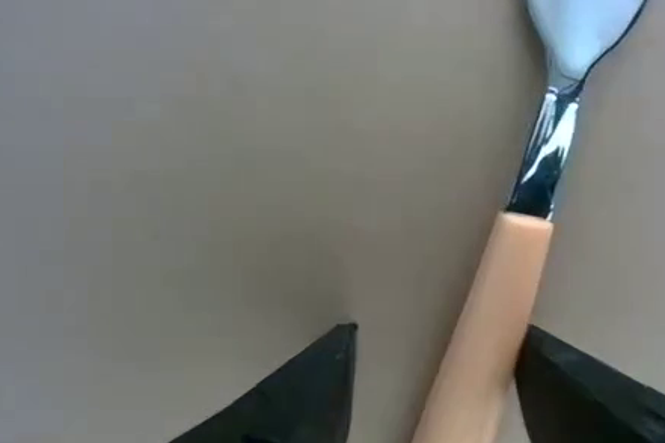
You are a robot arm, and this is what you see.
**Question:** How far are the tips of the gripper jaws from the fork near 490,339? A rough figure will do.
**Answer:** 0.01 m

